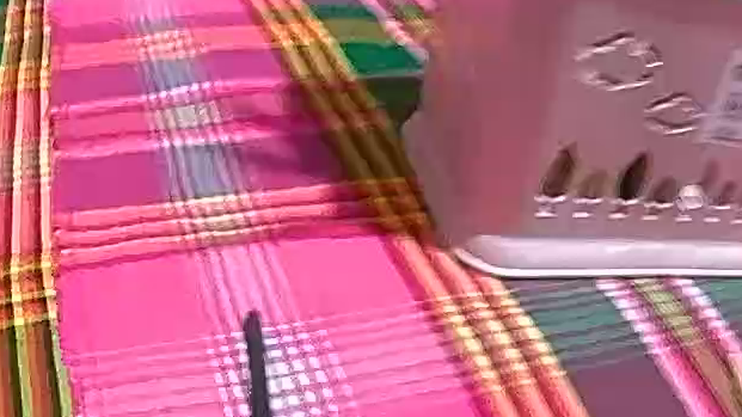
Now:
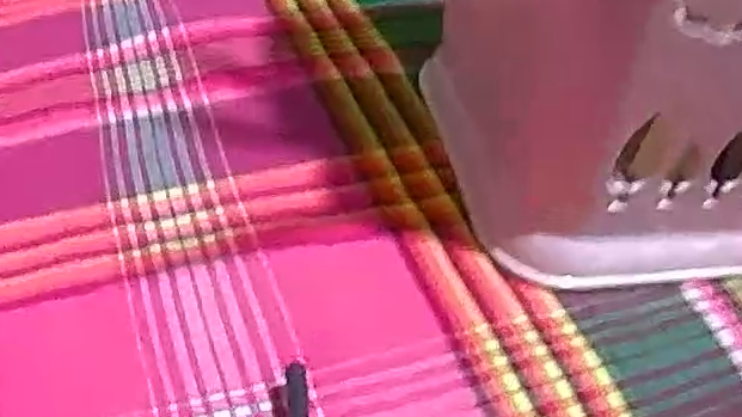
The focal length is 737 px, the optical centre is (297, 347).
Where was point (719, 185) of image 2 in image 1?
[624, 202]
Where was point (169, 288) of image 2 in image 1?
[215, 259]
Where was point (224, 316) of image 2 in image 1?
[256, 279]
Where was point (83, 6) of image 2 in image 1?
[135, 59]
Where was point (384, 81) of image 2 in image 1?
[375, 131]
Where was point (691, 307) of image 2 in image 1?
[604, 294]
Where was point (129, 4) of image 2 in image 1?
[174, 61]
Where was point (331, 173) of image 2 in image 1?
[335, 193]
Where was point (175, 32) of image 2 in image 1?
[212, 86]
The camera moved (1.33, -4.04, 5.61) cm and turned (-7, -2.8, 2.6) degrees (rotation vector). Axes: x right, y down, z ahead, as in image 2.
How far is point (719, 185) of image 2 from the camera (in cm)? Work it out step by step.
In image 1: (624, 202)
Lens distortion: too large to triangulate
Depth by eye ≈ 15.2 cm
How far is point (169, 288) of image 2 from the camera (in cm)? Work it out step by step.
In image 1: (215, 259)
Lens distortion: small
Without the rotation = (215, 259) rotated by (7, 2.8, -2.6) degrees = (244, 170)
Disparity in y = 170 − 288 = -118 px
Pixels from centre = 170 − 347 = -177 px
Depth = (focal length × move down − pixels from centre × move ahead) ÷ disparity = (737 × (-4.04) − (-177) × 5.61) ÷ (-118) = (-2977.48 − (-992.97)) ÷ (-118) = -1984.51 ÷ (-118) = 16.8 cm
